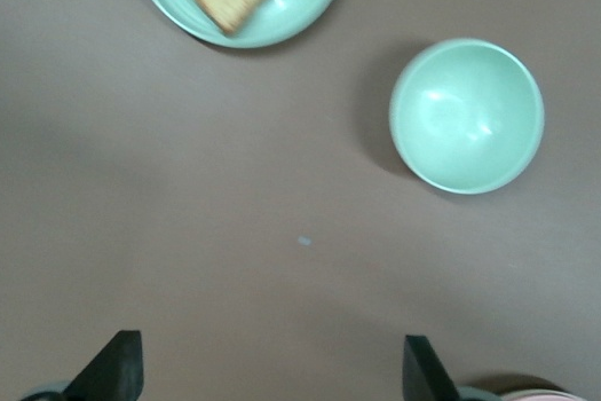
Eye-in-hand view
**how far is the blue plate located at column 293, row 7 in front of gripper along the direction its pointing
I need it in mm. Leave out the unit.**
280

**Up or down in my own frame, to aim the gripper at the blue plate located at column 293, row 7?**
up

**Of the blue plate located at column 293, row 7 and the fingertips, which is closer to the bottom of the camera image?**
the fingertips

